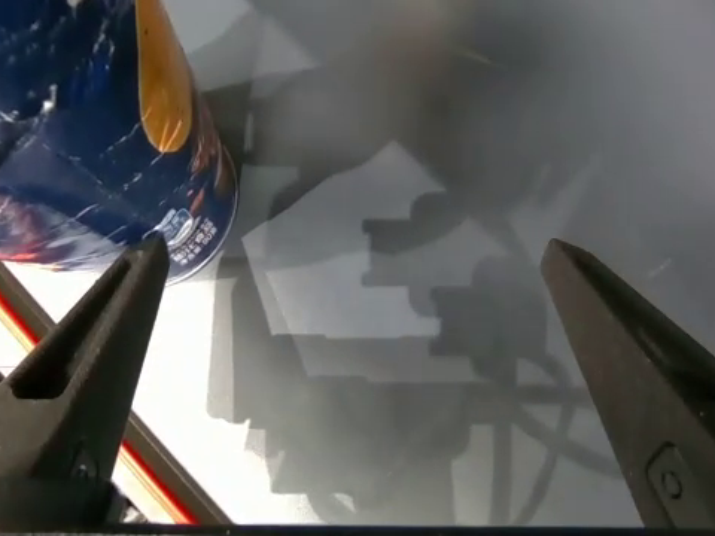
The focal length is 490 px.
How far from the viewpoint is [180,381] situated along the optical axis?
164 mm

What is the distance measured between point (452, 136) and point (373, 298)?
0.073 metres

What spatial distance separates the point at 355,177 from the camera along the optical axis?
18.6 centimetres

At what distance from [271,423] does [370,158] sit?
105 mm

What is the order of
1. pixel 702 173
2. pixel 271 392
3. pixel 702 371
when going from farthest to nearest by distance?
pixel 702 173 → pixel 271 392 → pixel 702 371

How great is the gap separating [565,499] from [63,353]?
0.553 feet

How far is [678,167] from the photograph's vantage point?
208 millimetres

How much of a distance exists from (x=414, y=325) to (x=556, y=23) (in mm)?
146

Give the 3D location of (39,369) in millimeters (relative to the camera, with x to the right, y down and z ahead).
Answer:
(-53, 17, 77)

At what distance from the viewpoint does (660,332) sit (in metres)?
0.092

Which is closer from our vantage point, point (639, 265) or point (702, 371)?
point (702, 371)

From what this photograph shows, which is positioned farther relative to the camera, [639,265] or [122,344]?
[639,265]

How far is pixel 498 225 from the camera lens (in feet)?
0.626

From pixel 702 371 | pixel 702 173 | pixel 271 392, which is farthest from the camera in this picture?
pixel 702 173

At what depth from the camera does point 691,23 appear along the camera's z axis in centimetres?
22.1

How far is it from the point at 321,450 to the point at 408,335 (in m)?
0.050

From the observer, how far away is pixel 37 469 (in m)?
0.061

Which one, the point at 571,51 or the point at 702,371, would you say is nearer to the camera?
the point at 702,371

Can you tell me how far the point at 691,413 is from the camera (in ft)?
0.250

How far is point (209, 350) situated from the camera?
167 millimetres

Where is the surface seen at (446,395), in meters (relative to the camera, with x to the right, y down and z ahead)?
(0.031, 0.045, 0.175)

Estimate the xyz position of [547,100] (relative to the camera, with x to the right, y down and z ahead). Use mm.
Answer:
(78, -69, 205)

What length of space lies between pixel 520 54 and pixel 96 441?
8.21 inches
